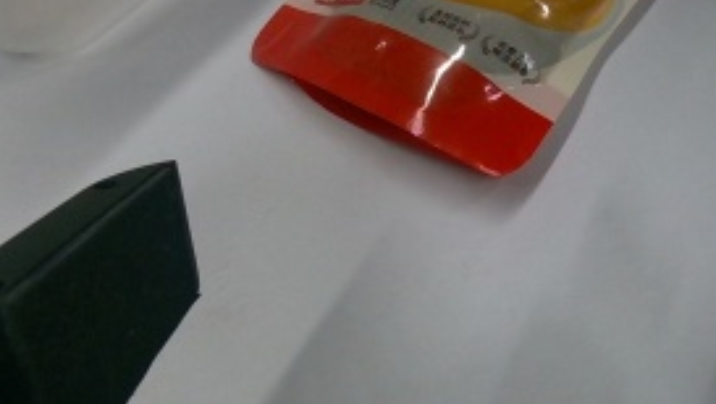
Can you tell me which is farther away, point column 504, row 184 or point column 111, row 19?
Point column 111, row 19

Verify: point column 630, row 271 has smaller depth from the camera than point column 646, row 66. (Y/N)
Y

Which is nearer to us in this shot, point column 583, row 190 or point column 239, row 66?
Point column 583, row 190

